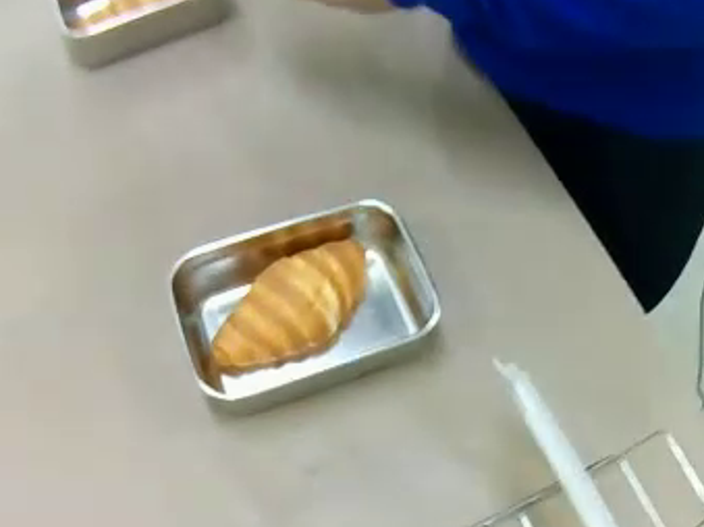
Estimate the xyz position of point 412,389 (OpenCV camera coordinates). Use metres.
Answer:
(0.044, 0.092, 0.551)

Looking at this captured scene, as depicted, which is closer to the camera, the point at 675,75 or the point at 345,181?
the point at 675,75

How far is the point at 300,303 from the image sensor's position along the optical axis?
1.812ft

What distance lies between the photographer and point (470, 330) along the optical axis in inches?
22.45

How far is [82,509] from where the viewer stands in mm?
537

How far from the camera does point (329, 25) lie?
778 mm

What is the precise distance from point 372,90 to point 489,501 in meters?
0.404

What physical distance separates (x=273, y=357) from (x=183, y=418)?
86 millimetres

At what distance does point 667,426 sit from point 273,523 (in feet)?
0.964

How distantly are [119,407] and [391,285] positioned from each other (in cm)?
23.8

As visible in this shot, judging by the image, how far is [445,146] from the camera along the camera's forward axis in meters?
0.669

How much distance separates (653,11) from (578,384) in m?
0.272

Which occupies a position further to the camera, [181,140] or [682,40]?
[181,140]

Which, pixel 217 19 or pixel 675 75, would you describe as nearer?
pixel 675 75

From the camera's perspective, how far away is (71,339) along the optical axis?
619 mm

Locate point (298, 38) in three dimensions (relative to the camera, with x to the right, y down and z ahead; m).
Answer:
(-0.060, -0.236, 0.773)

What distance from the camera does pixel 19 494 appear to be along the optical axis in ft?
1.805

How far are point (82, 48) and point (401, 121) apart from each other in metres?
0.371

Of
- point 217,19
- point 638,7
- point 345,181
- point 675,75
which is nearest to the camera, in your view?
point 638,7

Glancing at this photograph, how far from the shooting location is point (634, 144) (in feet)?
2.088

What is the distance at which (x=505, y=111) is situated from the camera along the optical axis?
683 millimetres

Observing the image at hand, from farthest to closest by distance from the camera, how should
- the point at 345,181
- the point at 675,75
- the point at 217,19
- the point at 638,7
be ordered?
the point at 217,19 → the point at 345,181 → the point at 675,75 → the point at 638,7

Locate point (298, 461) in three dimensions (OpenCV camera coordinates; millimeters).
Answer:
(-41, 142, 534)
